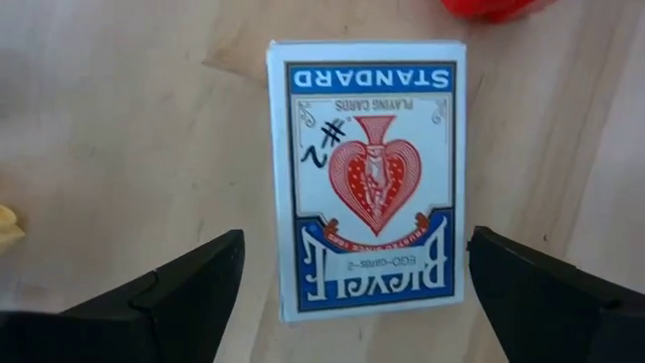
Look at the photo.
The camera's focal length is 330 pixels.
1. Could you estimate how far the point at [232, 133] is from the camera in cm? A rough figure will do. Answer in JSON.
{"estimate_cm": 12}
2. Could you estimate how far the point at [201, 58] is from the camera in cm? A rough figure will do. Answer in JSON.
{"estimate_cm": 11}
3. Could you estimate how far the blue playing-card pack at [368, 172] is from the camera in cm? A rough figure will do. Answer in JSON.
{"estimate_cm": 11}
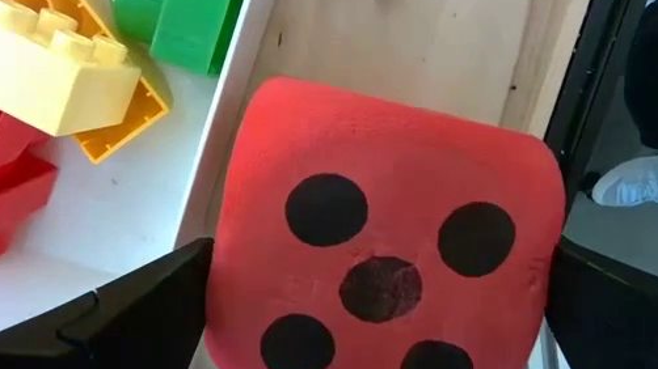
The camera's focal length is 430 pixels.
4. Could you estimate how far the red black-dotted die at [384, 281] is from the camera in cm? A rough figure will do. Answer in JSON.
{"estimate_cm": 9}
5. Could you estimate how far the point at [271, 293] is from the camera in cm? A rough figure will do. Answer in JSON.
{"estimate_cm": 9}
6. Could you estimate how far the point at [490, 141] is from the camera in cm? A rough figure will do. Answer in JSON.
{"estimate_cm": 8}
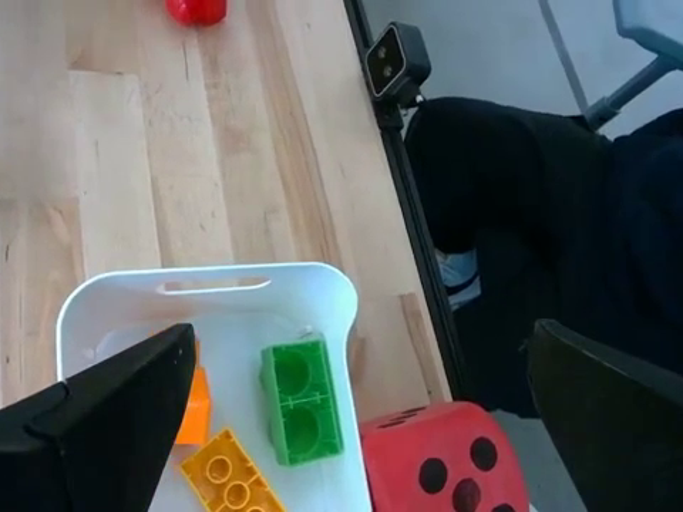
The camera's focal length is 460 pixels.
7. Could you estimate how far the point at [450, 424] is from the camera in cm? A rough figure will do. Answer in JSON.
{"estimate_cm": 24}
8. Could you estimate how far the point at [290, 451] is from the camera in cm? A rough figure will do. Answer in JSON.
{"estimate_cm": 24}
9. Could you estimate how far the point at [505, 447] is from the camera in cm? A rough figure will do. Answer in JSON.
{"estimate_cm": 25}
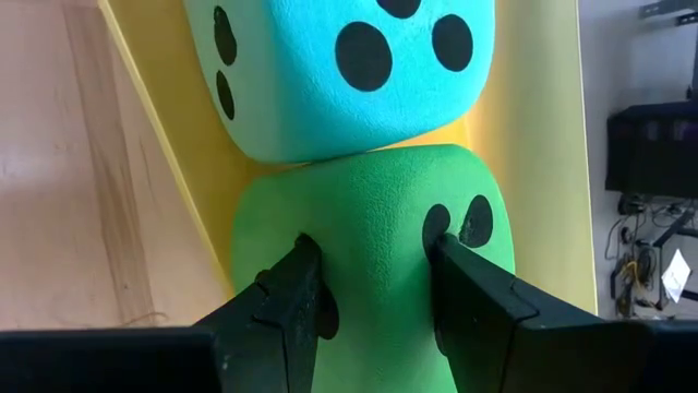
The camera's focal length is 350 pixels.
10. Could you estimate how far the teal die at [339, 71] is from the camera in cm? A rough figure will do. Answer in JSON.
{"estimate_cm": 8}
11. Could you estimate how far the point at [660, 31] is from the camera in cm? A rough figure will do. Answer in JSON.
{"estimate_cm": 232}
12. Could you estimate how far the green die at [371, 228] is from the camera in cm? A rough figure will do. Answer in JSON.
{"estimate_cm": 9}
